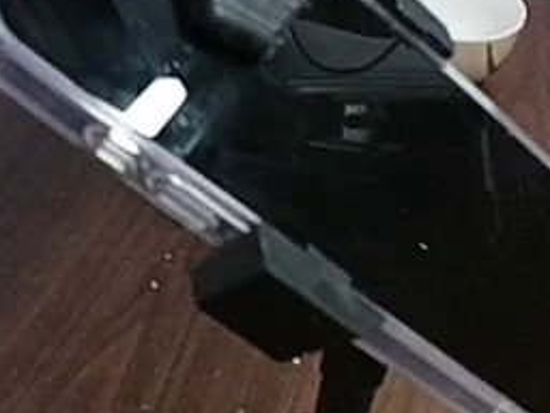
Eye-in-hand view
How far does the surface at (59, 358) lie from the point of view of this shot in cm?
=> That's 35.4 cm.
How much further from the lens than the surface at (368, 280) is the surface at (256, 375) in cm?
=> Depth difference is 22.8 cm.
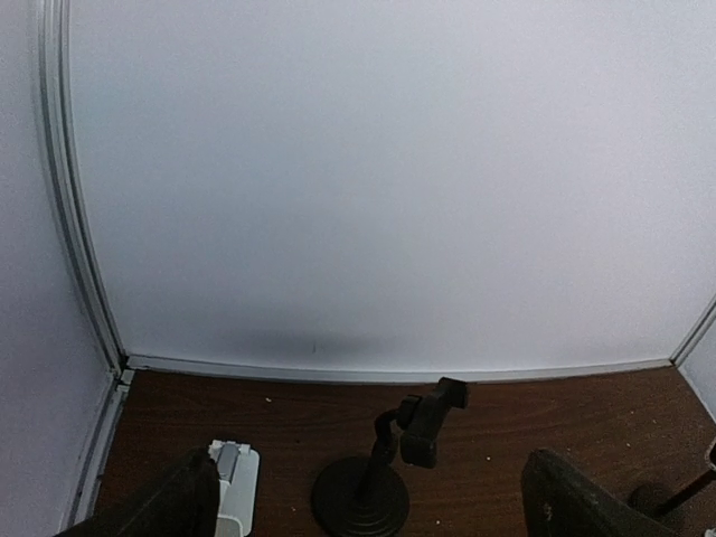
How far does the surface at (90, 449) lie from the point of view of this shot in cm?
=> That's 35.1 cm.
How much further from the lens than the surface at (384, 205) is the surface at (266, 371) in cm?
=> Depth difference is 10.6 cm.
